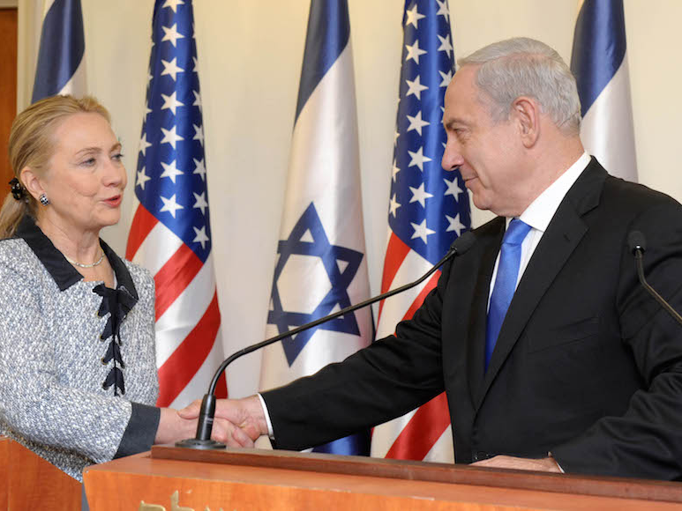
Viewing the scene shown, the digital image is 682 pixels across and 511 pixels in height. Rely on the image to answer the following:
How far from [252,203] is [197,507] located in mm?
2735

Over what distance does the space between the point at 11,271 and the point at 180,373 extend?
1.37m

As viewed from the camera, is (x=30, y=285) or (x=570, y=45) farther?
(x=570, y=45)

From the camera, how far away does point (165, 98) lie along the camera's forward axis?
11.8 feet

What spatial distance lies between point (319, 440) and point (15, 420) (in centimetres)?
71

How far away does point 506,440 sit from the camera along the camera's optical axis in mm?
1989

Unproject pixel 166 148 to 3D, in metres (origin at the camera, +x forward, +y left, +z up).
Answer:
(3.55, 0.69, 0.42)

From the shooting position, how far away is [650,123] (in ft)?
11.5

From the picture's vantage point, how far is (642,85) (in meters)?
3.51

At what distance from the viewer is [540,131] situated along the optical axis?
2.15 meters

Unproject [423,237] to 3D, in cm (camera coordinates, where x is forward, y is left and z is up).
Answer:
(330, -30, 7)

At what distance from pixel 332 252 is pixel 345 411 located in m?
1.19

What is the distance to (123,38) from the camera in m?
4.11

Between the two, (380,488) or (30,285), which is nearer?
(380,488)

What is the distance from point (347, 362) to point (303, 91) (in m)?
1.45

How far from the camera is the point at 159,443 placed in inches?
84.0

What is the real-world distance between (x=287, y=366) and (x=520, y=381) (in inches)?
58.9

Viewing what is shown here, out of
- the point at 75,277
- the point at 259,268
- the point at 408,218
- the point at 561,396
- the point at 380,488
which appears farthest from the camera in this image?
the point at 259,268

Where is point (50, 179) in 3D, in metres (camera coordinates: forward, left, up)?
(2.41, 0.78, 0.20)

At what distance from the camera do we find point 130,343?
2410mm

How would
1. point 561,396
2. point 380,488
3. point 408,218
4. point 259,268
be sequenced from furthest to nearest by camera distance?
point 259,268 → point 408,218 → point 561,396 → point 380,488

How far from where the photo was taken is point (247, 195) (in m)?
3.97

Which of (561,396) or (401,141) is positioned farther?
(401,141)
